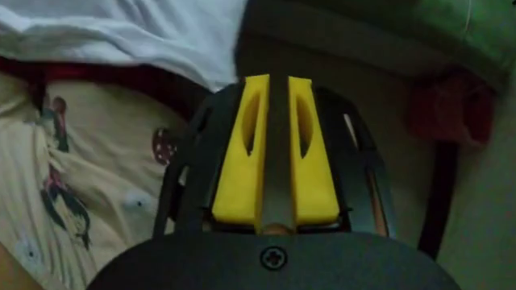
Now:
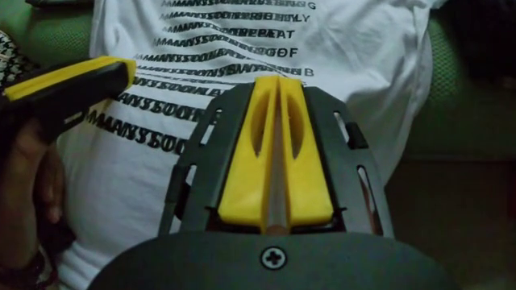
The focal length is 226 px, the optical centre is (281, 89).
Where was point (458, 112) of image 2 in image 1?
out of view
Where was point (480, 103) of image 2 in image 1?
out of view
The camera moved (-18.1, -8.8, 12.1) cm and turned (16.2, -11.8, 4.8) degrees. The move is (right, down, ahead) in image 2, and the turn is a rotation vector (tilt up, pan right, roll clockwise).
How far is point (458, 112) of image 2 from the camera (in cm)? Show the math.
Same point in image 1: out of view, so can't triangulate
Depth by eye ≈ 28.4 cm
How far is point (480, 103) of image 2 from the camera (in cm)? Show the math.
Same point in image 1: out of view, so can't triangulate
Depth by eye ≈ 27.1 cm
